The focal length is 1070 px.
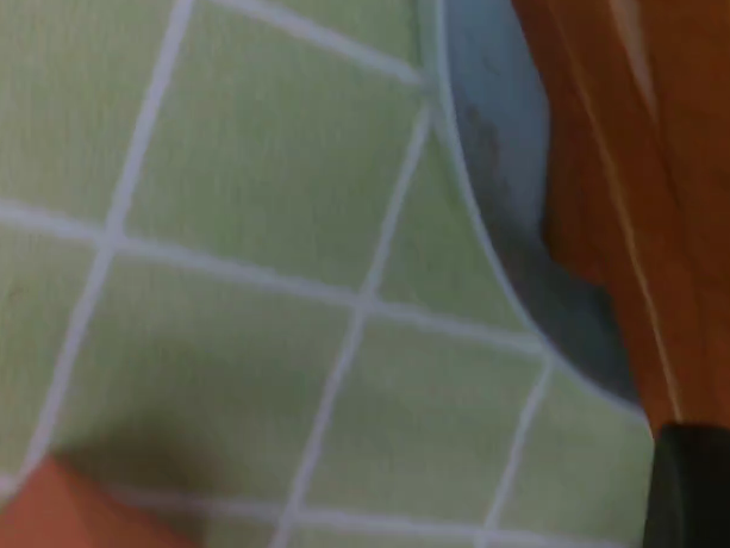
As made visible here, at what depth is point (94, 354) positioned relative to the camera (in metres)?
0.167

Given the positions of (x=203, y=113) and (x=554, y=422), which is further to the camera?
(x=554, y=422)

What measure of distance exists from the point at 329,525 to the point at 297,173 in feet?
0.219

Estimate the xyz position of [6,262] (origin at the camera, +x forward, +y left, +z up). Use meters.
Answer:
(0.157, 0.051, 0.002)

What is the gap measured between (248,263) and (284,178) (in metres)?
0.015

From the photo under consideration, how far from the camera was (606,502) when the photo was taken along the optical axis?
0.775 feet

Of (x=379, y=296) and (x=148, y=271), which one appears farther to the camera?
(x=379, y=296)

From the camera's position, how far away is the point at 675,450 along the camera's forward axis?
0.107 meters

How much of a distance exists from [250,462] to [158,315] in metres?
0.033

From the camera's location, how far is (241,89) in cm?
16.8

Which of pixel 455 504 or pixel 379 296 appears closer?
pixel 379 296

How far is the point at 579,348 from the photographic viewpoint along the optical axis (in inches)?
7.91

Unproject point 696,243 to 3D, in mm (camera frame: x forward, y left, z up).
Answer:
(156, -49, 4)

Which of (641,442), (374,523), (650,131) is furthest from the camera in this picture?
(641,442)

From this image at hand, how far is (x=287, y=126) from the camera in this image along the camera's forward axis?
6.83 inches

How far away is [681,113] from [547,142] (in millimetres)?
47

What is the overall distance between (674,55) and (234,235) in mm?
74

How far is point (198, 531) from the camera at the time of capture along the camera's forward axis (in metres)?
0.185

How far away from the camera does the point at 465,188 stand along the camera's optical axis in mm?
181

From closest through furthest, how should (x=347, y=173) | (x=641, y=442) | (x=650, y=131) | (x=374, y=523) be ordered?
(x=650, y=131) < (x=347, y=173) < (x=374, y=523) < (x=641, y=442)

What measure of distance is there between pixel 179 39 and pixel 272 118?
0.064 feet

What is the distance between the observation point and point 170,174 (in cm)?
16.6

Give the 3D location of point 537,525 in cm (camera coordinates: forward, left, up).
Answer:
(22.7, -3.6, -5.3)
